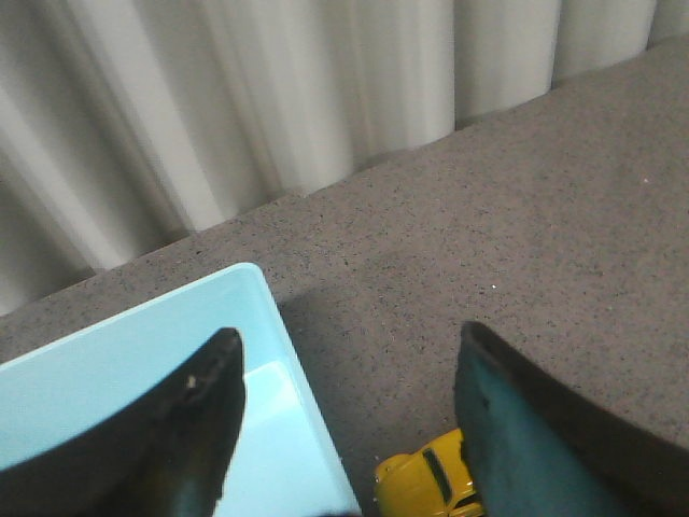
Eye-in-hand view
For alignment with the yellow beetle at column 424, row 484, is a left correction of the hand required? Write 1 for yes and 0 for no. 0
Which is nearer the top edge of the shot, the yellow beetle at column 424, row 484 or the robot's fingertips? The robot's fingertips.
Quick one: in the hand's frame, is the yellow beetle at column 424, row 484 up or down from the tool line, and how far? 5.8 in down.
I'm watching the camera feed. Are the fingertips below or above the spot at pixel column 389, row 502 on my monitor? Above.
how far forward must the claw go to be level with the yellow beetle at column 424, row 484 About 4.6 in.
